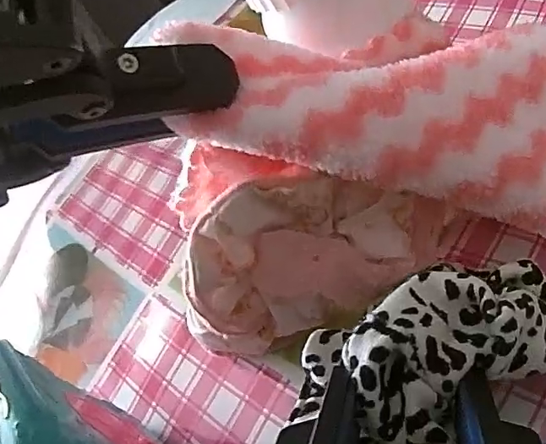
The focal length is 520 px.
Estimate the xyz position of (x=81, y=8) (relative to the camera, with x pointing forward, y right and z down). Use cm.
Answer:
(80.5, -34.8, -36.0)

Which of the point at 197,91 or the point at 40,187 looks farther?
the point at 40,187

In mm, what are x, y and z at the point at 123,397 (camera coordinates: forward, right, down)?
(213, -68, 74)

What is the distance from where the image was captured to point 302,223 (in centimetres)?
14.7

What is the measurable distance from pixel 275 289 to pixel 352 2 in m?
0.093

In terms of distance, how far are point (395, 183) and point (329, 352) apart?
0.049 meters

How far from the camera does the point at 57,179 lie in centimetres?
34.7

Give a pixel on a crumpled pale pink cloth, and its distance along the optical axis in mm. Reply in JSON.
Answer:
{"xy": [300, 249], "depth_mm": 149}

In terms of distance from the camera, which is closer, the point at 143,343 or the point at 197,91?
the point at 197,91

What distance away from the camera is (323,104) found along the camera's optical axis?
129 millimetres

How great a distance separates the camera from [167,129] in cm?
14.0

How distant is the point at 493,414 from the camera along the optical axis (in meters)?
0.089

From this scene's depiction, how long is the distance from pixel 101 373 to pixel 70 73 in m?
0.167

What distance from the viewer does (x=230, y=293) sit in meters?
0.152

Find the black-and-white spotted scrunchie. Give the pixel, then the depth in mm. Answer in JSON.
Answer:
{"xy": [442, 326], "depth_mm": 109}

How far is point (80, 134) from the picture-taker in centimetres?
12.3

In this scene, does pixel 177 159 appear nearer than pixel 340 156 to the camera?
No

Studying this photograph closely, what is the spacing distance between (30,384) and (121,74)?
8.3 cm

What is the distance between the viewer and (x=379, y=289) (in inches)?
5.96
